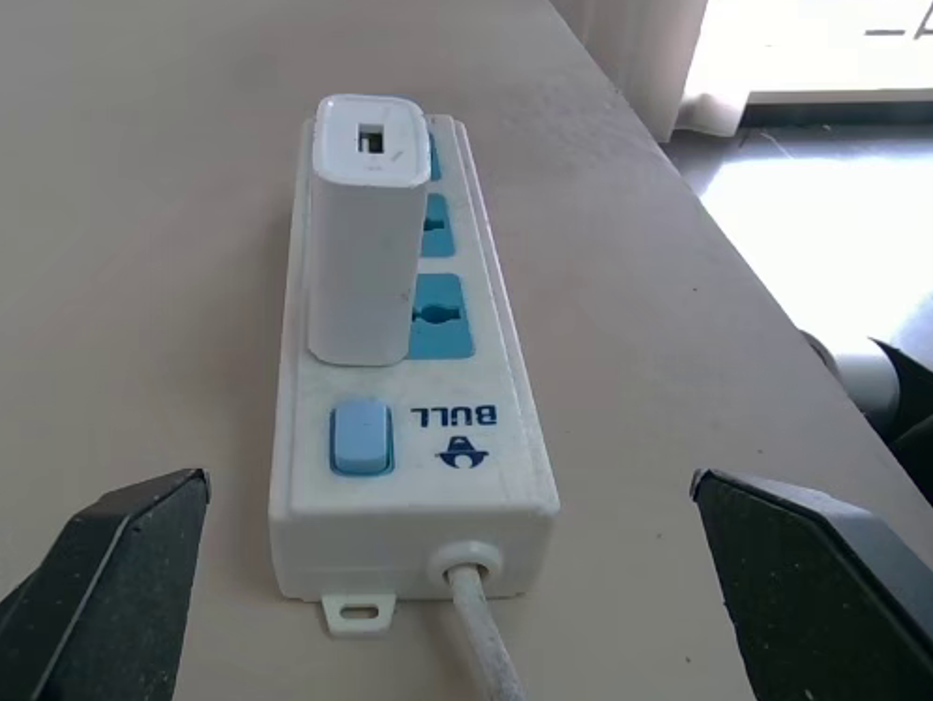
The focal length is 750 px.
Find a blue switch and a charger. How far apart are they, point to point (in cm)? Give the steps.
Blue switch: pixel (358, 439), depth ≈ 15.2 cm
Charger: pixel (366, 229), depth ≈ 14.3 cm
Difference in the image plane ≈ 4.0 cm
Depth difference = 15.2 - 14.3 = 0.9 cm
Distance = √(difference in the image plane² + depth difference²) = √(4.0² + 0.9²) = 4.1 cm
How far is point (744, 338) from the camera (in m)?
0.236
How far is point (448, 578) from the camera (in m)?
0.157
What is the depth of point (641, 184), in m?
0.298
